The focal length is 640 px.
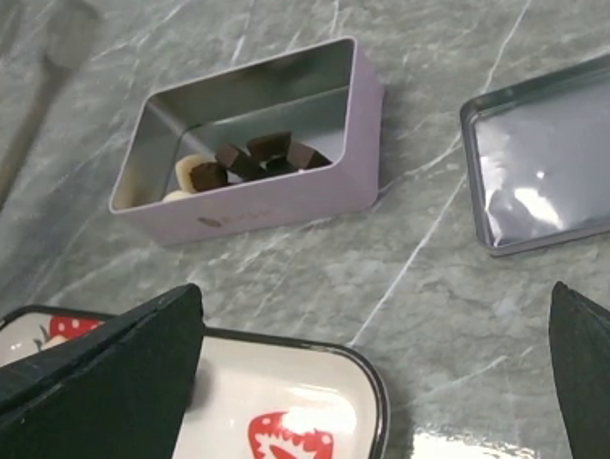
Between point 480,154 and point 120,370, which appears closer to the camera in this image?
point 120,370

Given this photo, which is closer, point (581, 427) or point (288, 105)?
point (581, 427)

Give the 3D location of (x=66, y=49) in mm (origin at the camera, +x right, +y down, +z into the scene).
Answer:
(-267, -205, 758)

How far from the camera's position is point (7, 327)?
1.711 ft

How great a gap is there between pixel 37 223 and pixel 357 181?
1.102 feet

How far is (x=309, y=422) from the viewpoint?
36.0 centimetres

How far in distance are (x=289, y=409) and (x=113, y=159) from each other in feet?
1.062

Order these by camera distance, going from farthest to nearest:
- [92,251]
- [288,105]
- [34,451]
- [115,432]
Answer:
[92,251] → [288,105] → [115,432] → [34,451]

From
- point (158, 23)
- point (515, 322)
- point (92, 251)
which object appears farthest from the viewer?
point (158, 23)

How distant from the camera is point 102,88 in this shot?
673mm

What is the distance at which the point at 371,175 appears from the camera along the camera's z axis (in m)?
0.420

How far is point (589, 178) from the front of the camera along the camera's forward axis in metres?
0.350

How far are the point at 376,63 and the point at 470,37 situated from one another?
0.249 feet

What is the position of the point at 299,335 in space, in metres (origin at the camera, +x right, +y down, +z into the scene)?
(-0.002, 0.065, 0.399)

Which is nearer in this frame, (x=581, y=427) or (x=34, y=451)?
(x=34, y=451)

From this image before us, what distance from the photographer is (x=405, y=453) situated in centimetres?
32.8

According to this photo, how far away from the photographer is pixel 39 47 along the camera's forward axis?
0.793 m

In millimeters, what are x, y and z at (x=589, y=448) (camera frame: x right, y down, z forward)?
(51, 40, 109)

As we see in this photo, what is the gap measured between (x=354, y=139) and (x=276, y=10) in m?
0.246

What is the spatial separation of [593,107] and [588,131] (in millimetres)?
19

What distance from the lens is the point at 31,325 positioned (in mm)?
515

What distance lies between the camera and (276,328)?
0.409 metres

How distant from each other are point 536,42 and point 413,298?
0.663ft
